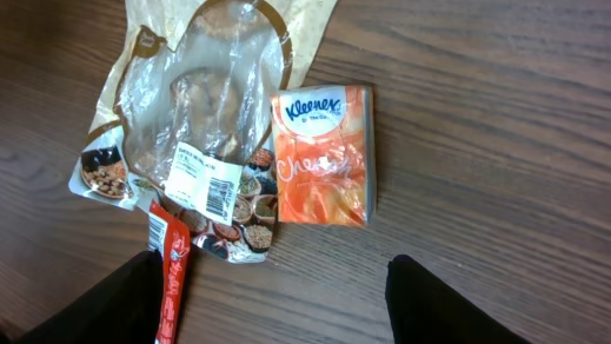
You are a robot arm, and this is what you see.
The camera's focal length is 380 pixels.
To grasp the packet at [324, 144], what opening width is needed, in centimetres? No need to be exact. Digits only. 5
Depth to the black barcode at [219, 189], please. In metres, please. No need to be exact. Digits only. 0.23
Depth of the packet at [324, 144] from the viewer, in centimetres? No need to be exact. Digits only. 20
